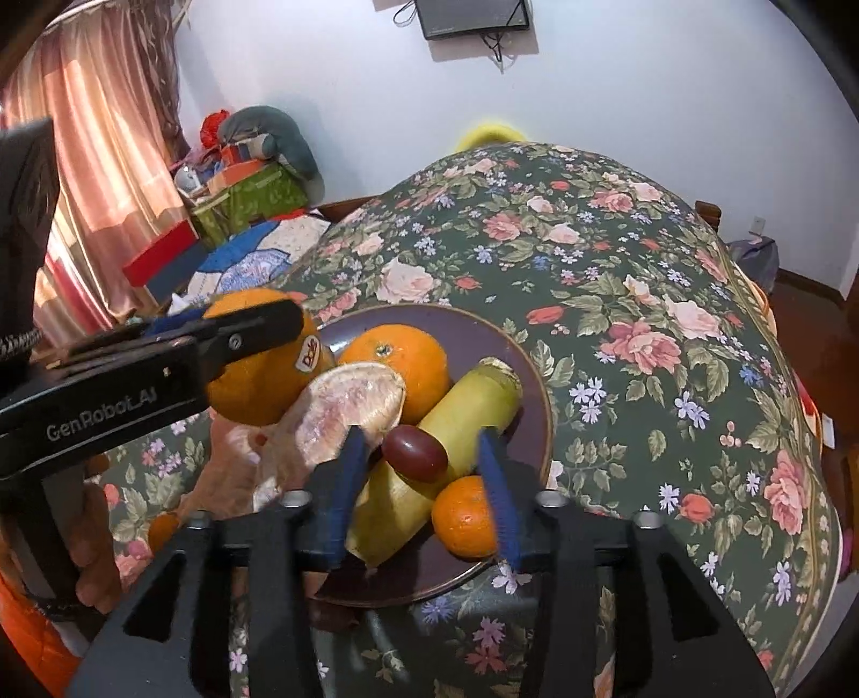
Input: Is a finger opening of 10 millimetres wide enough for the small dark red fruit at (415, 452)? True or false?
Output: False.
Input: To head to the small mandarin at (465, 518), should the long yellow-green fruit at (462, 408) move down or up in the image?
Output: Down.
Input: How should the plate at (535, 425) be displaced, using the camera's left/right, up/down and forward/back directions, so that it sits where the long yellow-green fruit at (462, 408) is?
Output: 38 millimetres to the left, then 11 millimetres up, then 8 millimetres back.
